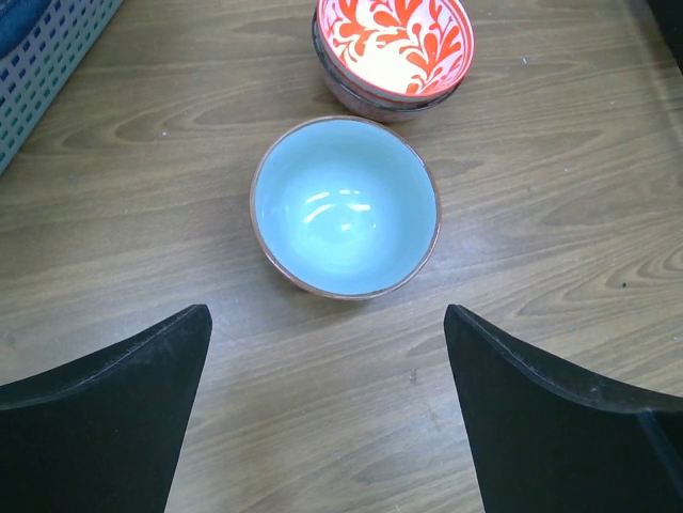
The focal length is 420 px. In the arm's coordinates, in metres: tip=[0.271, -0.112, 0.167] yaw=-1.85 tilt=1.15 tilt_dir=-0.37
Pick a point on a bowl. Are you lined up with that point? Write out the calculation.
Bowl: at (345, 207)
Going straight down, the gripper lands at: (294, 344)
Gap right in the picture ~ 0.032 m
Gap up in the picture ~ 0.093 m
Picture right, in the arm's axes = (cos(yaw), sin(yaw)) = (cos(-1.85), sin(-1.85)) = (-0.276, -0.961)
Picture up, in the arm's axes = (-sin(yaw), cos(yaw)) = (0.961, -0.276)
Move = gap right * picture right + gap up * picture up = 0.032 * (-0.276, -0.961) + 0.093 * (0.961, -0.276) = (0.081, -0.056) m
Goal = tip + move = (0.271, -0.112) + (0.081, -0.056) = (0.352, -0.168) m
Distance to move = sqrt(0.081**2 + (-0.056)**2) = 0.098 m
Lined up (within 0.02 m)? 0.098 >= 0.02, so no
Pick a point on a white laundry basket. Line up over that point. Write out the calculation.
White laundry basket: at (36, 68)
Going straight down, the gripper lands at: (294, 344)
Gap right in the picture ~ -0.164 m
Gap up in the picture ~ 0.159 m
Picture right, in the arm's axes = (cos(yaw), sin(yaw)) = (cos(-1.85), sin(-1.85)) = (-0.276, -0.961)
Picture up, in the arm's axes = (-sin(yaw), cos(yaw)) = (0.961, -0.276)
Move = gap right * picture right + gap up * picture up = -0.164 * (-0.276, -0.961) + 0.159 * (0.961, -0.276) = (0.198, 0.114) m
Goal = tip + move = (0.271, -0.112) + (0.198, 0.114) = (0.469, 0.002) m
Distance to move = sqrt(0.198**2 + 0.114**2) = 0.228 m
Lined up before moving (within 0.02 m)? 0.228 >= 0.02, so no
